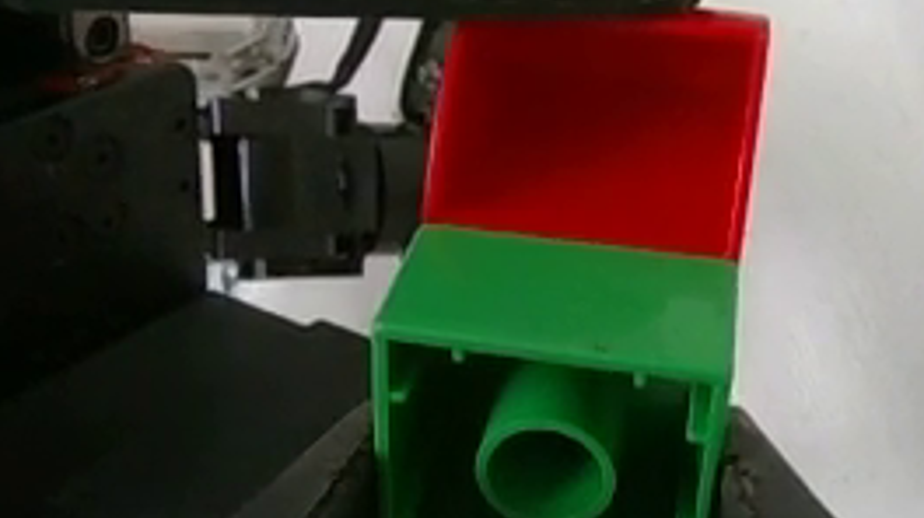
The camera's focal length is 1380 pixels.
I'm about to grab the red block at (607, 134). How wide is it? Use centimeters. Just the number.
2.3

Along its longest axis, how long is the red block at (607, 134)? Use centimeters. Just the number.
3.3

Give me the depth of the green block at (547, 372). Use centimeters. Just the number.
13.0

